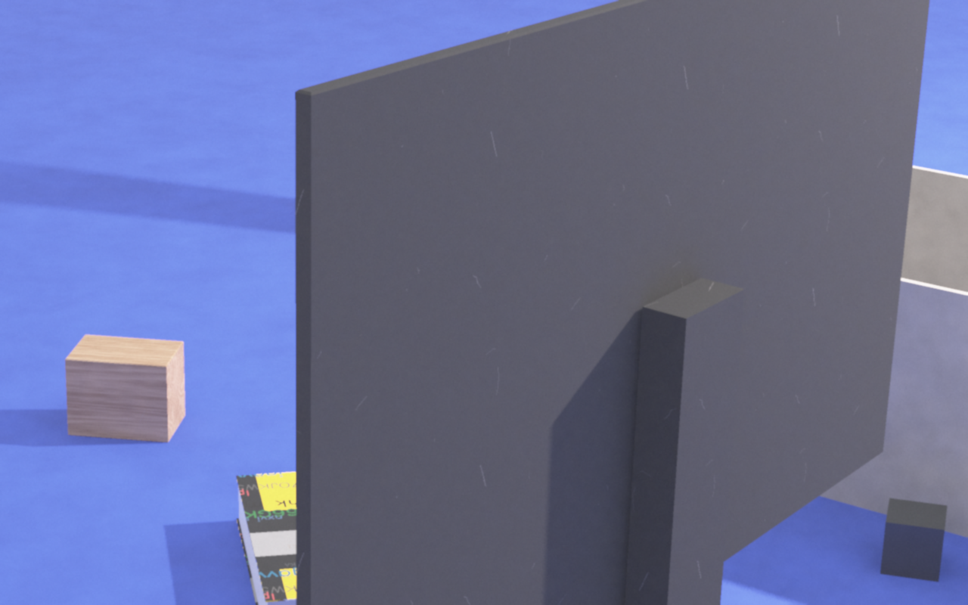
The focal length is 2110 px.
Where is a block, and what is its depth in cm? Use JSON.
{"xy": [913, 539], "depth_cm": 135.7}
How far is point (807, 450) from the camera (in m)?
1.216
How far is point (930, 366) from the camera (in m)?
1.404
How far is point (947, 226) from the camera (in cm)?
164.6
